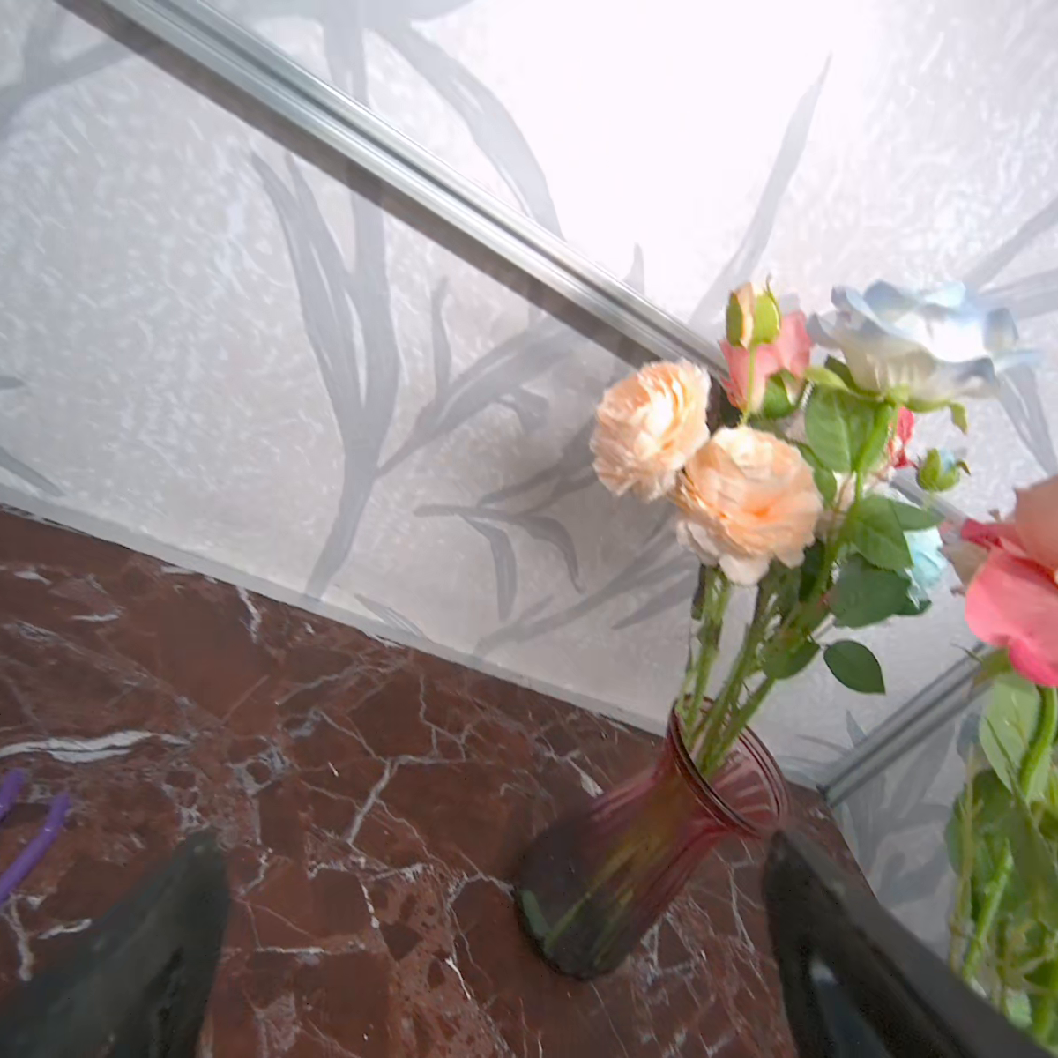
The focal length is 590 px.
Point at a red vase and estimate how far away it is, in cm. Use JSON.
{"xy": [605, 868], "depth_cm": 43.0}
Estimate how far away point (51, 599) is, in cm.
46.8
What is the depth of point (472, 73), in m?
0.415
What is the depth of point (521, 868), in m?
0.487
